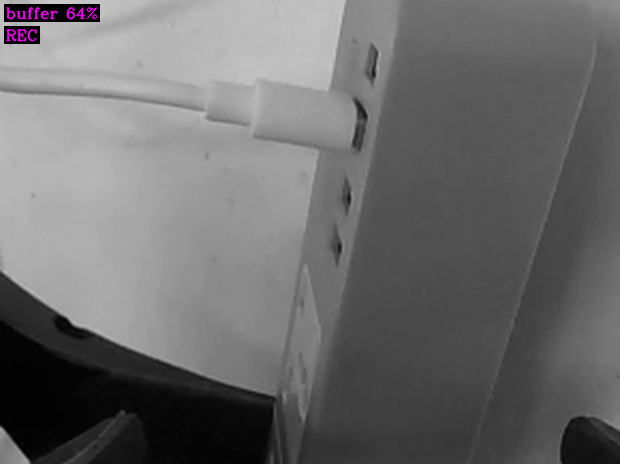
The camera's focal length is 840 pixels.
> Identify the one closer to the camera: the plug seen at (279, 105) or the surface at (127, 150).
The plug seen at (279, 105)
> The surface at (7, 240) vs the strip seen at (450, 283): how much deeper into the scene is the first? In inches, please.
9.1 inches
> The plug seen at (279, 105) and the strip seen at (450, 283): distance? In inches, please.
1.5 inches
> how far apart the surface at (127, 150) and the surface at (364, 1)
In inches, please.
6.3 inches
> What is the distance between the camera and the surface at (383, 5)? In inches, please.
5.1 inches
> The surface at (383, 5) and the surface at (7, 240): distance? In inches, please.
10.8 inches
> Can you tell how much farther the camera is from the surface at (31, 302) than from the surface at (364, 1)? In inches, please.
2.4 inches
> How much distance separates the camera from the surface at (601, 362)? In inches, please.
6.4 inches
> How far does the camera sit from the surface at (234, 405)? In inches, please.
7.9 inches
